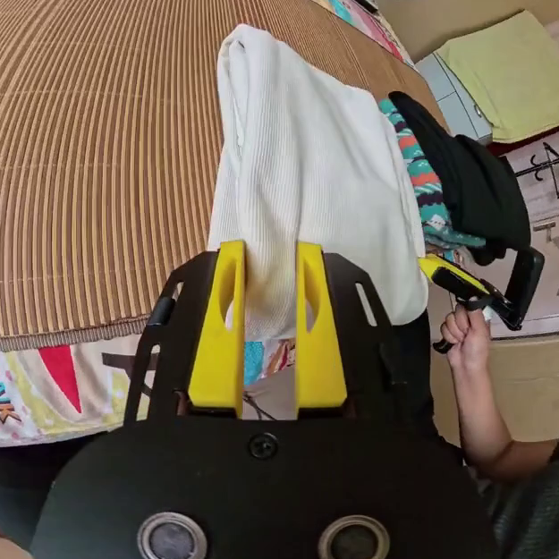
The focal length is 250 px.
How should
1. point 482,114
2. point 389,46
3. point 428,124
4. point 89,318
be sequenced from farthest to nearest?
point 482,114
point 389,46
point 428,124
point 89,318

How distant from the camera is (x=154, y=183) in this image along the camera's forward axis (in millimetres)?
229

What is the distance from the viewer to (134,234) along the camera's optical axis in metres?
0.217

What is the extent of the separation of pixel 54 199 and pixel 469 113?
2.405m

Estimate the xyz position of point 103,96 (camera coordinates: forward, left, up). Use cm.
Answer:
(19.2, 20.3, 20.2)

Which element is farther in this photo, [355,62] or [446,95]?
[446,95]

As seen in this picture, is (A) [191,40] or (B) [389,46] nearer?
(A) [191,40]

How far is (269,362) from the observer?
11.47 inches

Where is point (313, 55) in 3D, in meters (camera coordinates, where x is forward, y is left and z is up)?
(0.412, -0.079, 0.492)

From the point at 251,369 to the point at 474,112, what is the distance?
2322mm

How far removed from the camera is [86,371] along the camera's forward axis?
0.178 m

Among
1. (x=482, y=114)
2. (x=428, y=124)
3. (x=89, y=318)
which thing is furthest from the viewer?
(x=482, y=114)

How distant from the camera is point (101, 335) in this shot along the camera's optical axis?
7.57 inches

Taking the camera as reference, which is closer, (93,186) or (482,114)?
(93,186)

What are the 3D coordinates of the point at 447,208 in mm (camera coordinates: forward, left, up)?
(456, -364, 143)

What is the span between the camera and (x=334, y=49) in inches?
18.50

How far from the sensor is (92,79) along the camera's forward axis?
0.182m

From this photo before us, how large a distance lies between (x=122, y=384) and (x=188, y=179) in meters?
0.220

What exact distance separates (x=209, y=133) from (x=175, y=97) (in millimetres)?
67

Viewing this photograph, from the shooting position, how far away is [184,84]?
24.8cm

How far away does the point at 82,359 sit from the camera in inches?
7.03

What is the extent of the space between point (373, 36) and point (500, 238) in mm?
955

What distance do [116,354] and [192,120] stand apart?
272mm
